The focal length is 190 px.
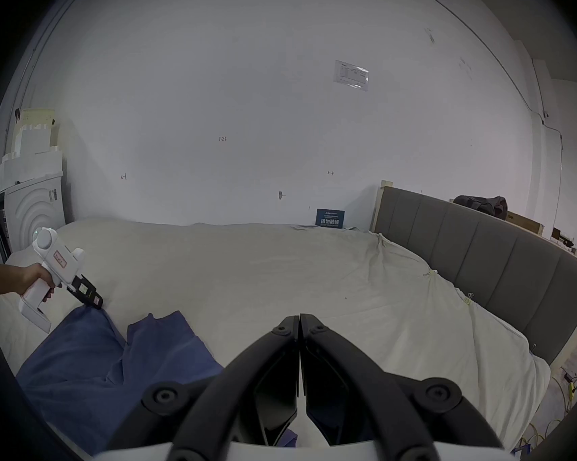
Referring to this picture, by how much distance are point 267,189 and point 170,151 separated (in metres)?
0.592

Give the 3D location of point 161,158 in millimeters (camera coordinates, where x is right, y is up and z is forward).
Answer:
(-712, 397, 879)

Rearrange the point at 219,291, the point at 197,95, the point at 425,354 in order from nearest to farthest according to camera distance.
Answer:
1. the point at 425,354
2. the point at 219,291
3. the point at 197,95

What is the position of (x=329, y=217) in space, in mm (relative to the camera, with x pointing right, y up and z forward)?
(246, 80, 1129)

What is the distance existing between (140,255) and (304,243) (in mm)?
666

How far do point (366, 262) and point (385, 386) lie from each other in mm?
682

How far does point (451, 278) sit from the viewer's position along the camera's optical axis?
1.646ft

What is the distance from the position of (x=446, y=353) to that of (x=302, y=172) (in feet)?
3.280

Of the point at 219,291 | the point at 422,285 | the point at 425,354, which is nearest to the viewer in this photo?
the point at 425,354

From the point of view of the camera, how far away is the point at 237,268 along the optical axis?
58.2 centimetres

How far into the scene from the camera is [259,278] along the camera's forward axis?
0.543 m

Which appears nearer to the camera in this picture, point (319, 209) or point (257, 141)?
point (257, 141)

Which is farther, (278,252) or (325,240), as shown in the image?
(325,240)

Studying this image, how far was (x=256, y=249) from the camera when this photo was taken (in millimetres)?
726

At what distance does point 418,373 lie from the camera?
0.246 m

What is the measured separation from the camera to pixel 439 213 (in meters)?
0.596

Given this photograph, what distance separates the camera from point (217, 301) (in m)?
0.430

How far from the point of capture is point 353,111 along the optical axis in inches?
36.89

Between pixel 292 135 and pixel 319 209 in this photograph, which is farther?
pixel 319 209

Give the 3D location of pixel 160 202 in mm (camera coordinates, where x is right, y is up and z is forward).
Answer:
(-739, 161, 953)

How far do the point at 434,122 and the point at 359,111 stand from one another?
67.0 centimetres

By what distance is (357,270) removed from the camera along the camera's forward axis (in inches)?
24.28

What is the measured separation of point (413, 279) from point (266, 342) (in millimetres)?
663
